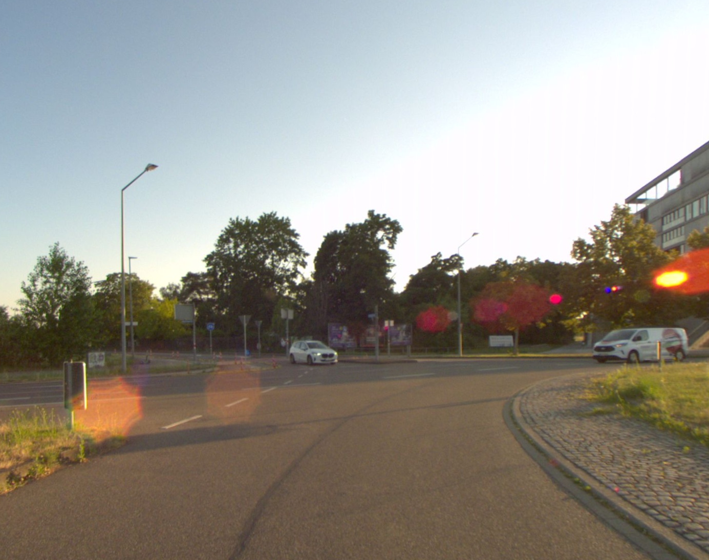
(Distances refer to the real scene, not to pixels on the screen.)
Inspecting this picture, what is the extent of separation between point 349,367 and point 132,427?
19.0 m

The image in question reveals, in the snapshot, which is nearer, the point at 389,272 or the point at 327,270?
the point at 327,270

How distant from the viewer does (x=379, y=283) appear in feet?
160

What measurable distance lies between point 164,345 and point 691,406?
2959 inches

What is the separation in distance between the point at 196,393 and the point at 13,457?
360 inches

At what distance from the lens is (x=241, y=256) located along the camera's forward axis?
6729 cm

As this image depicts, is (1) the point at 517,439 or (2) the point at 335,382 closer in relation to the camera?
(1) the point at 517,439

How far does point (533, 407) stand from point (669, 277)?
39244 mm

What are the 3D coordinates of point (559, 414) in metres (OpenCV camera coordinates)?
(3.90, 2.62, 9.30)

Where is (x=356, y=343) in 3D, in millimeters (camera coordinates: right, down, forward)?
(-22, 7202, 52867)

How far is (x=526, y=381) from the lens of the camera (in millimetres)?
16547

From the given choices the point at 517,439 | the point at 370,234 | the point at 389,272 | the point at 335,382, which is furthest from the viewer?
the point at 389,272

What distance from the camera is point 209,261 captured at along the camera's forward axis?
69.5 meters

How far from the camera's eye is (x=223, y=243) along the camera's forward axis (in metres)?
68.0

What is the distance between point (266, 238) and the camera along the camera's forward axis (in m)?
73.0

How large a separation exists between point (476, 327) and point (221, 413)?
64599 mm

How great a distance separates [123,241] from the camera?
23.1 meters

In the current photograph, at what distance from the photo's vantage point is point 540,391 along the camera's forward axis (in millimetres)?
13213

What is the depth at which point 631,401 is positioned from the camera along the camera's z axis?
9.70m

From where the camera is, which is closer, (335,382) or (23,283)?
(335,382)

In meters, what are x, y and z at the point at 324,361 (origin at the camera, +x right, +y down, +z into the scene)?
(-2.00, 5.13, 28.83)

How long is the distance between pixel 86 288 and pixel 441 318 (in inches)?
1657

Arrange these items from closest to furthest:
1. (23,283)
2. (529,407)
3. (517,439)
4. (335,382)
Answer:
(517,439), (529,407), (335,382), (23,283)
